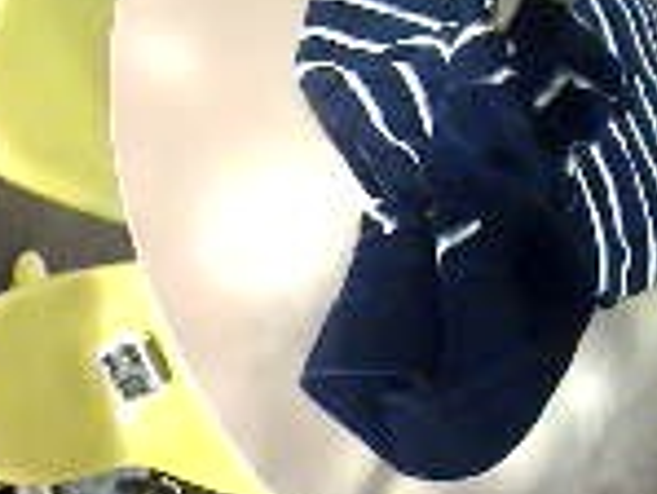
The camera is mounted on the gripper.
the depth at the spot at pixel 130,103?
A: 89 inches
B: 20 inches
C: 42 inches
D: 9 inches
Answer:
D
the depth at the spot at pixel 2,218?
A: 74 inches
B: 37 inches
C: 52 inches
Answer:
C
the depth at the spot at pixel 381,324?
A: 11 inches
B: 20 inches
C: 6 inches
D: 3 inches
Answer:
C
the depth at the spot at pixel 302,160?
A: 12 inches
B: 8 inches
C: 26 inches
D: 18 inches
Answer:
B
the depth at the spot at pixel 293,41?
A: 8 inches
B: 2 inches
C: 5 inches
D: 3 inches
Answer:
A
